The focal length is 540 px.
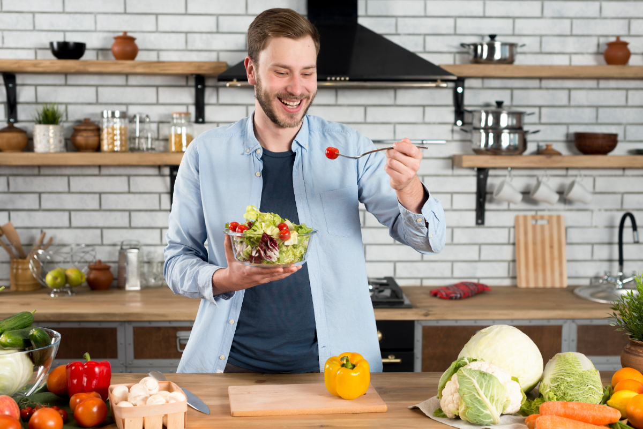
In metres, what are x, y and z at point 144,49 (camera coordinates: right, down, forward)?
(-1.02, -0.95, 3.13)

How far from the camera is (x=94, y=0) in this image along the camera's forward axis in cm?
309

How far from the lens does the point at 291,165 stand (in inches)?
71.1

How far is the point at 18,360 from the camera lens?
116 centimetres

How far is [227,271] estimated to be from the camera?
4.75 ft

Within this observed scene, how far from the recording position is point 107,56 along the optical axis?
313 cm

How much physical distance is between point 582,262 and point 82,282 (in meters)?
2.93

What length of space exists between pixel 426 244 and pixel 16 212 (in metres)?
2.64

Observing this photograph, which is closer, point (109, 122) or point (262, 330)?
point (262, 330)

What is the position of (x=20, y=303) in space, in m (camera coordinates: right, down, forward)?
(-1.51, 0.45, 2.72)

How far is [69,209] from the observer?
10.5 ft

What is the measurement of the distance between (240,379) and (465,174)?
85.8 inches

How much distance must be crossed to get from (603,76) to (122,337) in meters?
2.93

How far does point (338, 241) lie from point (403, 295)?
4.19ft

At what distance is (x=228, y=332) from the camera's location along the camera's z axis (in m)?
1.68

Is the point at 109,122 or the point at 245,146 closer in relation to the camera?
the point at 245,146

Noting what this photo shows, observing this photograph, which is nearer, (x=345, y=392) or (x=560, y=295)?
(x=345, y=392)

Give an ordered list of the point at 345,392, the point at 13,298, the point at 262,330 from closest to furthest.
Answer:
the point at 345,392, the point at 262,330, the point at 13,298

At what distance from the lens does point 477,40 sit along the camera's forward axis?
126 inches

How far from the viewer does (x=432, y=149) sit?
3256 millimetres

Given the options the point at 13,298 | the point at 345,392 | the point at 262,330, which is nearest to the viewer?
the point at 345,392

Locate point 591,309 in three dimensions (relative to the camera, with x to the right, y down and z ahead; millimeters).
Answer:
(1358, 477, 2734)

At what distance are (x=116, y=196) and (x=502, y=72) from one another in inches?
91.5
